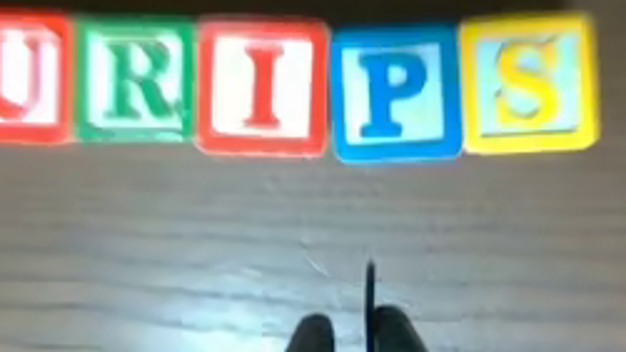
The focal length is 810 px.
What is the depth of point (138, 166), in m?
0.22
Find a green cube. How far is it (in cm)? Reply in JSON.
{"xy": [133, 51], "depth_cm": 18.9}
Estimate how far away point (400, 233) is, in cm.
21.6
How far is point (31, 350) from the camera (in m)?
0.23
